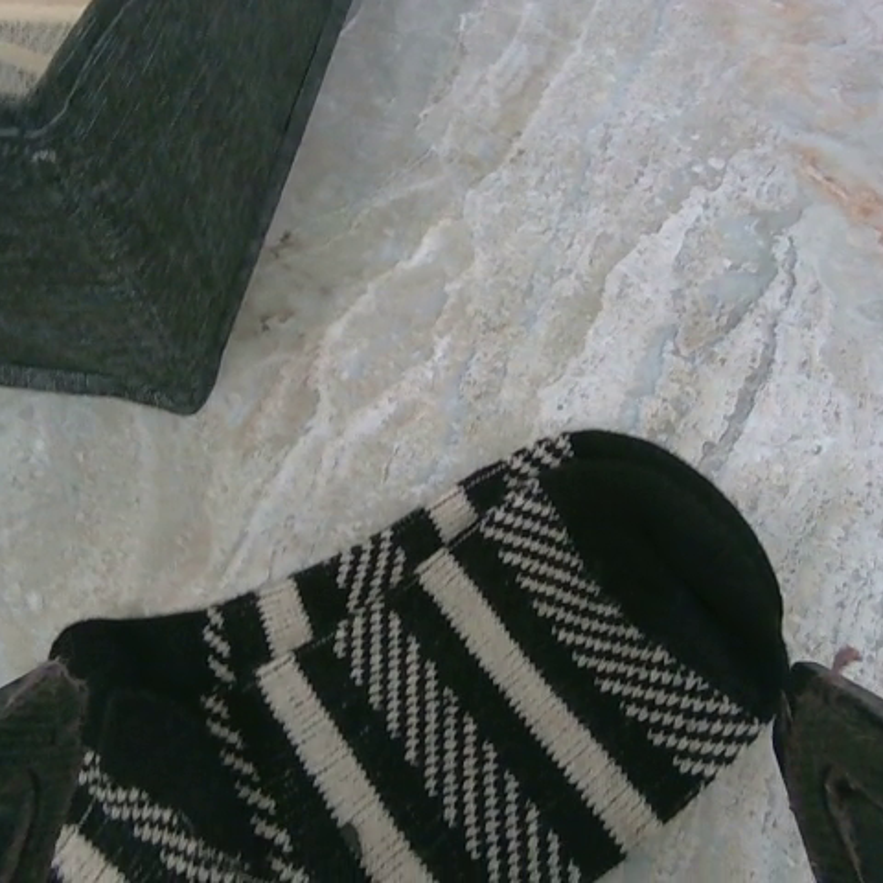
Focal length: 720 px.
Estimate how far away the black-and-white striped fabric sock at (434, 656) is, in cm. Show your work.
Actual span ≈ 16.3 cm
Edges: (59, 656), (784, 656)
Span in the image = 784 - 59 = 725 px
Depth = focal length × actual span / span in the image = 720 × 16.3 / 725 = 16.2 cm
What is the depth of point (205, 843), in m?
0.148
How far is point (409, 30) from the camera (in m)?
0.306
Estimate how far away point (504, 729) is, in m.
0.164
